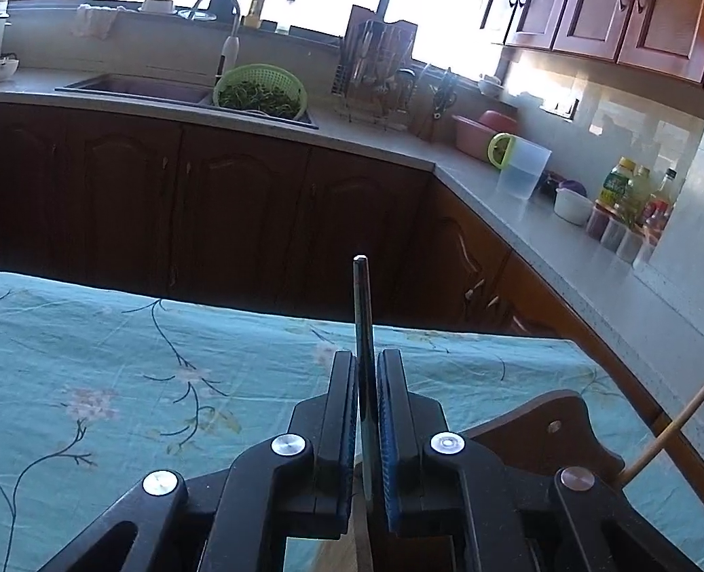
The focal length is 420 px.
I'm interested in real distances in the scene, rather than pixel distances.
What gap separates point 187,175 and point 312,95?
2.321ft

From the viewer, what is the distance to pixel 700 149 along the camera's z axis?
0.684 metres

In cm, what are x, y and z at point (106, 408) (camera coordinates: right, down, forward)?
(-19.2, 9.9, 28.1)

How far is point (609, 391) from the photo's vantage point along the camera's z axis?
1.606 feet

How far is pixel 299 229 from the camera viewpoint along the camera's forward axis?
4.033ft

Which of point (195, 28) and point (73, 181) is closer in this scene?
point (73, 181)

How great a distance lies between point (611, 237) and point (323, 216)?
2.717 ft

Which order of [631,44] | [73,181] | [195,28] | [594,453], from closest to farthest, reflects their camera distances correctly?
[594,453] < [631,44] < [73,181] < [195,28]

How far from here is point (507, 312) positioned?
2.768ft

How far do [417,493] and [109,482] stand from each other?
0.840ft

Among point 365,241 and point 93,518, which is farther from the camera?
point 365,241

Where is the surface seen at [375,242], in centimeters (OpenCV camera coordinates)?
(7.3, -13.4, 129.6)

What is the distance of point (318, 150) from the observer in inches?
44.04

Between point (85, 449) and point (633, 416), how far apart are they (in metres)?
0.601

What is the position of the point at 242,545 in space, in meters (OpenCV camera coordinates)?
(-0.017, 0.041, 0.055)

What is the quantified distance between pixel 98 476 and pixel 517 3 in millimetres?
1783

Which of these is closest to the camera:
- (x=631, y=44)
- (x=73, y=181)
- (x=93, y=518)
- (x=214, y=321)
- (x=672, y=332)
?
(x=93, y=518)

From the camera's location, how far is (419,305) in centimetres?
120.1

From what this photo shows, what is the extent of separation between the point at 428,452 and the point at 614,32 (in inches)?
50.21

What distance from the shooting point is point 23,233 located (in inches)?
40.82

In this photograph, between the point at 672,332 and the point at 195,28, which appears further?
the point at 195,28

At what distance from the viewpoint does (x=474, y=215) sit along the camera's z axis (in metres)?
0.992

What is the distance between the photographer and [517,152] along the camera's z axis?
113.0 centimetres
